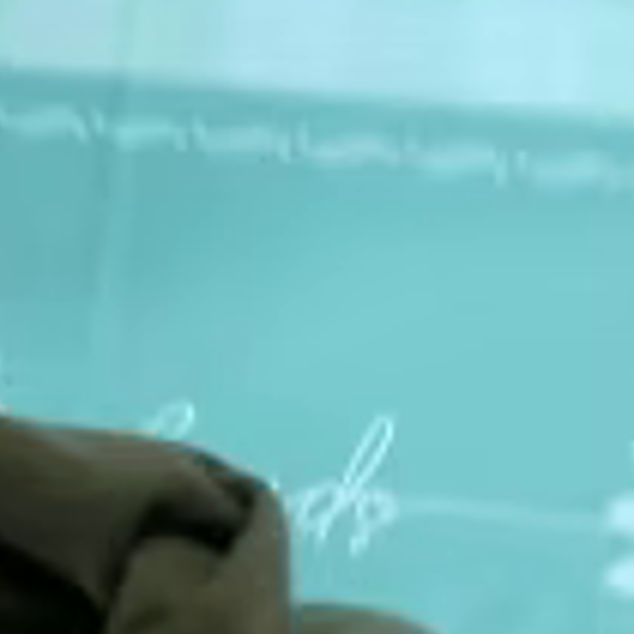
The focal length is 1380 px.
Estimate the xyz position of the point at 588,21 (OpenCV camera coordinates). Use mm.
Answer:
(88, -97, 480)

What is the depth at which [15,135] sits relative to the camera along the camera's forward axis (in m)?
0.48

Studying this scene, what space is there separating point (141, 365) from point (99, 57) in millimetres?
110

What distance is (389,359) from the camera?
46.2 centimetres

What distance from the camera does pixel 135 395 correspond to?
1.514 feet

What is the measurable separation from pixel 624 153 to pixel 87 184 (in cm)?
17.8

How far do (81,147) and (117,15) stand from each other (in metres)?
0.05

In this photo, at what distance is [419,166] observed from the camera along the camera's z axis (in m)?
0.47

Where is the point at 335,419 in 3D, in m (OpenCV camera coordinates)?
(0.006, 0.034, 0.460)

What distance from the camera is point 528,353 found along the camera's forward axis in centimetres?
46.1

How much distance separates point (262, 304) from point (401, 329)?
0.05m

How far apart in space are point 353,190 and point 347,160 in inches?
0.42

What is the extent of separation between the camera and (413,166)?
47.3 centimetres

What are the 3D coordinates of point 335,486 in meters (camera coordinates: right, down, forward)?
(0.006, 0.055, 0.457)

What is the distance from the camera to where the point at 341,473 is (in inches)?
18.00

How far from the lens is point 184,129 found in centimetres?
47.6

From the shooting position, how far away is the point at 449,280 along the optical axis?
46.6 cm

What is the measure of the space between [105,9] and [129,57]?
20 millimetres
